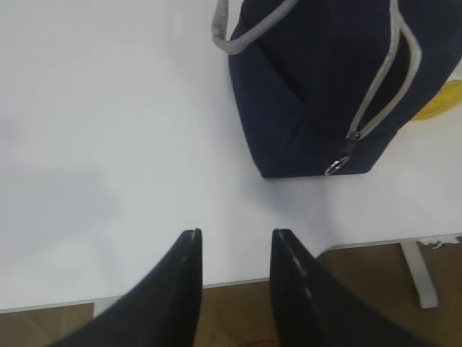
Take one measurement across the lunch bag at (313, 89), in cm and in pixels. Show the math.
True size ≈ 22.2 cm
Endpoints: (232, 89), (439, 89)
Size in pixels = 439 − 232 = 207 px
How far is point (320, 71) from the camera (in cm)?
29.6
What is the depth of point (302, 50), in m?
0.302
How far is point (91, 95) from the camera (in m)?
0.443
